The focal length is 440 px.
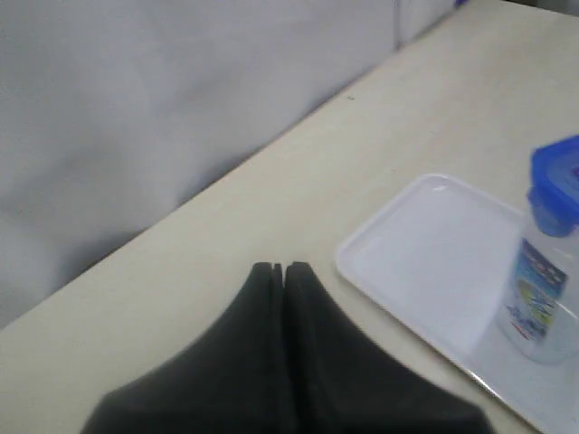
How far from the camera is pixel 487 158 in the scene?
55.5cm

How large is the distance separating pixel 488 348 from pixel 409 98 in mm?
393

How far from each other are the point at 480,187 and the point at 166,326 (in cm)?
37.9

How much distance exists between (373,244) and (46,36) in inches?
13.99

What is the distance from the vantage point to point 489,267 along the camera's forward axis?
443 mm

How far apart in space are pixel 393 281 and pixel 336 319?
0.374 m

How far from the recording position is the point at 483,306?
414 mm

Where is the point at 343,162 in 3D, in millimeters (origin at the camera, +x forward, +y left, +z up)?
(579, -72, 44)

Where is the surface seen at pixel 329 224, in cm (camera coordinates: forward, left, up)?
(50.5, -4.8, -3.3)

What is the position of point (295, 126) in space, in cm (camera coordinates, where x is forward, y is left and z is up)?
(64.9, -1.1, 10.2)

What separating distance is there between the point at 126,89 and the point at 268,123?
0.216 m

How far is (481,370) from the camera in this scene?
14.75 inches

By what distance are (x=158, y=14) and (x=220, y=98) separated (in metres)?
0.125

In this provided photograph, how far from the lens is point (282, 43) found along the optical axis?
1.825ft

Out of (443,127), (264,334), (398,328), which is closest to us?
(264,334)

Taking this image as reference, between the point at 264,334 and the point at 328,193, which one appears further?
the point at 328,193

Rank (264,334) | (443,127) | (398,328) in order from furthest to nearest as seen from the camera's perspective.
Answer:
(443,127) → (398,328) → (264,334)

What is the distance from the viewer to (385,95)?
0.675 m

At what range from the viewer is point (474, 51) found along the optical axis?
0.738 meters

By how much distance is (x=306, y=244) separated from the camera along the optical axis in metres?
0.488

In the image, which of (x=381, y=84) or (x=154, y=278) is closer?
(x=154, y=278)

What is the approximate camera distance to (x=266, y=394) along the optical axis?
5.8cm
